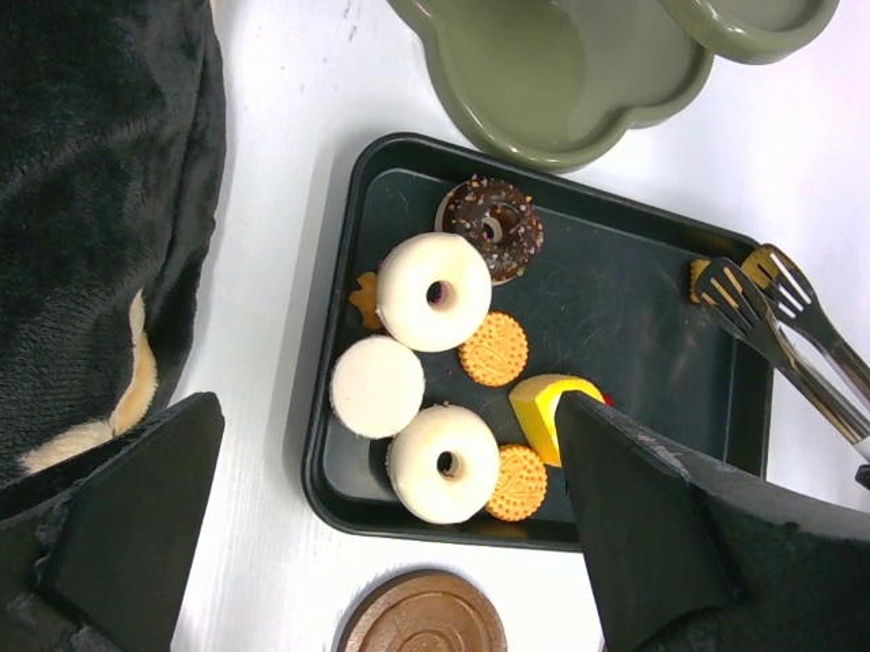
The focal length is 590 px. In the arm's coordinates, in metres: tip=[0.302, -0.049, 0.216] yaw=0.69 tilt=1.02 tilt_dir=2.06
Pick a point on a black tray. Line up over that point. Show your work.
Black tray: at (620, 332)
Going straight down, the gripper lands at: (283, 395)
Gap right in the picture ~ 0.242 m
Gap up in the picture ~ 0.042 m
Picture right, in the arm's axes = (cos(yaw), sin(yaw)) = (cos(0.69), sin(0.69)) = (0.771, 0.637)
Picture up, in the arm's axes = (-sin(yaw), cos(yaw)) = (-0.637, 0.771)
Move = gap right * picture right + gap up * picture up = 0.242 * (0.771, 0.637) + 0.042 * (-0.637, 0.771) = (0.160, 0.187) m
Goal = tip + move = (0.302, -0.049) + (0.160, 0.187) = (0.462, 0.138) m
Distance to move = sqrt(0.160**2 + 0.187**2) = 0.246 m
Lined up before the move (within 0.02 m)? 0.246 >= 0.02, so no
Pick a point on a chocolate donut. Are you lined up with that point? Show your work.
Chocolate donut: at (488, 213)
Going straight down, the gripper lands at: (283, 395)
Gap right in the picture ~ 0.125 m
Gap up in the picture ~ 0.114 m
Picture right, in the arm's axes = (cos(yaw), sin(yaw)) = (cos(0.69), sin(0.69)) = (0.771, 0.637)
Picture up, in the arm's axes = (-sin(yaw), cos(yaw)) = (-0.637, 0.771)
Move = gap right * picture right + gap up * picture up = 0.125 * (0.771, 0.637) + 0.114 * (-0.637, 0.771) = (0.024, 0.168) m
Goal = tip + move = (0.302, -0.049) + (0.024, 0.168) = (0.326, 0.119) m
Distance to move = sqrt(0.024**2 + 0.168**2) = 0.170 m
Lined up (within 0.02 m)? 0.170 >= 0.02, so no
